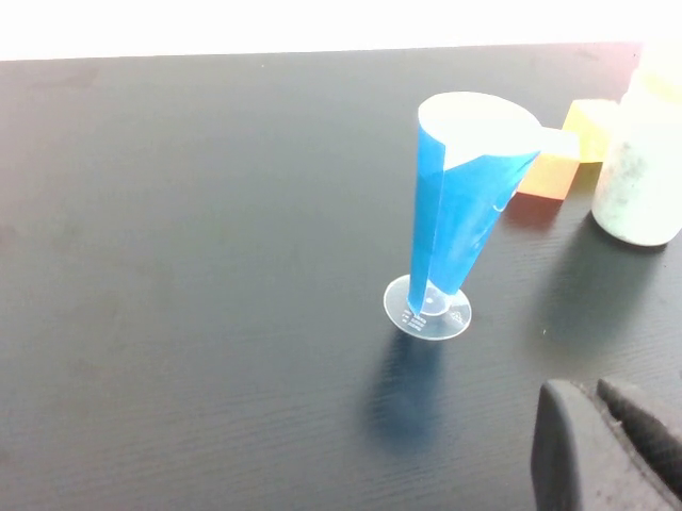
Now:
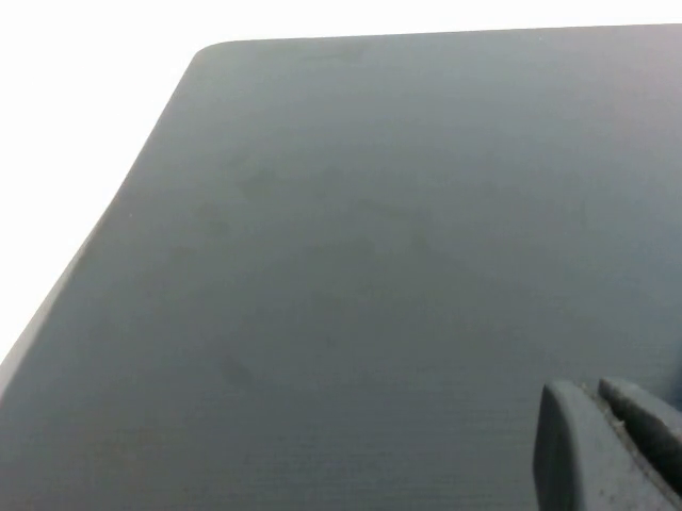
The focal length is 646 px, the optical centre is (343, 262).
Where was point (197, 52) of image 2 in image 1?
out of view
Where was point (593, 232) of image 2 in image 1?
[307, 267]
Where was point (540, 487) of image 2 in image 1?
on the gripper
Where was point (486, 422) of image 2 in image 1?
[223, 459]
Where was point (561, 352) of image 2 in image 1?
[280, 386]
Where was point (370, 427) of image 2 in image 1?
[127, 483]
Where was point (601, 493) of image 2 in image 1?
on the gripper
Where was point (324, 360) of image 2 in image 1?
[81, 425]
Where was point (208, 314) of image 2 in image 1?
out of view
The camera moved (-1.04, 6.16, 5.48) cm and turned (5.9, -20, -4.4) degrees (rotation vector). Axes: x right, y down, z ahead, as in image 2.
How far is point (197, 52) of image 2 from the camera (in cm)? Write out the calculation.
Same point in image 1: out of view, so can't triangulate
Depth by eye ≈ 54.2 cm
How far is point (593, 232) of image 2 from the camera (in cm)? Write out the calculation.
Same point in image 1: (307, 267)
Lens distortion: small
Without the rotation = (307, 267) rotated by (-5.9, 20, 4.4) degrees = (536, 342)
Parallax in y = 342 - 232 = 110 px
Pixels from centre = 342 - 262 = 80 px
Depth = (focal length × move down - pixels from centre × move ahead) / parallax = (646 × 6.16 - 80 × 5.48) / 110 = (3979.36 - 438.4) / 110 = 3540.96 / 110 = 32.2 cm
